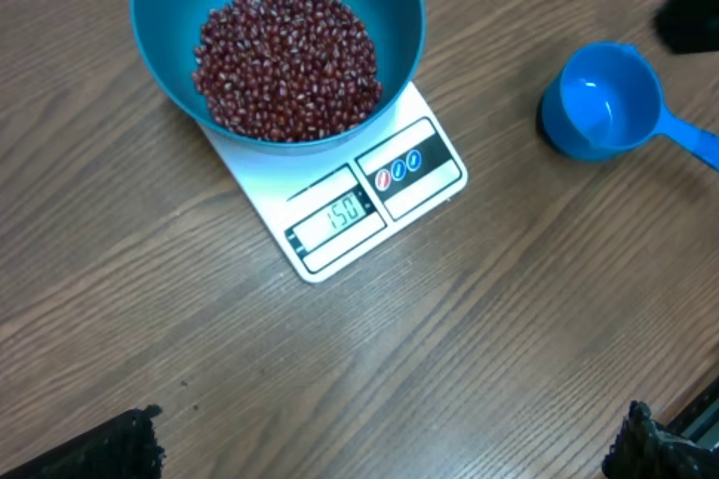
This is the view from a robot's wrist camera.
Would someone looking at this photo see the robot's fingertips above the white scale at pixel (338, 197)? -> no
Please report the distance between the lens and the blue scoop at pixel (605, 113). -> 413 millimeters
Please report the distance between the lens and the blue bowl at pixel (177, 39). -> 308 millimeters
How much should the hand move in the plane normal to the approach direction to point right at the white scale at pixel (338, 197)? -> 41 millimeters to the left; 38 millimeters down
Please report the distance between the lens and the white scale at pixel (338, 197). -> 356 millimeters
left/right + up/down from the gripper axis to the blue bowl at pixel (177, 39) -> 140 millimeters to the left; 69 millimeters up
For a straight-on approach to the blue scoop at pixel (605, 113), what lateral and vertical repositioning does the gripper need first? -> 182 millimeters to the right; 10 millimeters up
